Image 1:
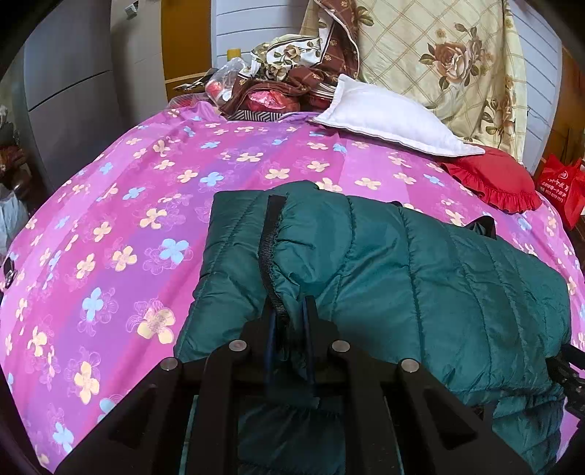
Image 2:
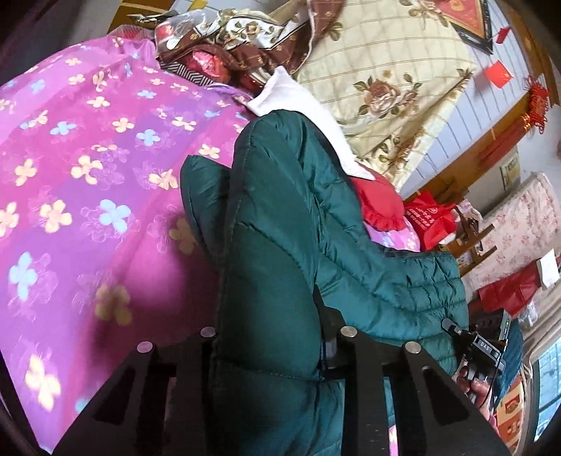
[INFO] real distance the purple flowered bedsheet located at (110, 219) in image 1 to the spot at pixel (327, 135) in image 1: 474 millimetres.
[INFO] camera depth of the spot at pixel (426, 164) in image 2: 1082 millimetres.
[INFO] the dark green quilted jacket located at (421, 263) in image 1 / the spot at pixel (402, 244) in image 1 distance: 20 millimetres.
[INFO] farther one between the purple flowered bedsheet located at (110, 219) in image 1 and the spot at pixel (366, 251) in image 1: The purple flowered bedsheet located at (110, 219) in image 1.
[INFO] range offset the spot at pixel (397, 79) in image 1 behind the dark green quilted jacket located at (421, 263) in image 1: 456 millimetres.
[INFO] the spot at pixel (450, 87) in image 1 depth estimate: 485 millimetres.
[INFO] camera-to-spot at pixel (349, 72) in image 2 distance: 666 millimetres.
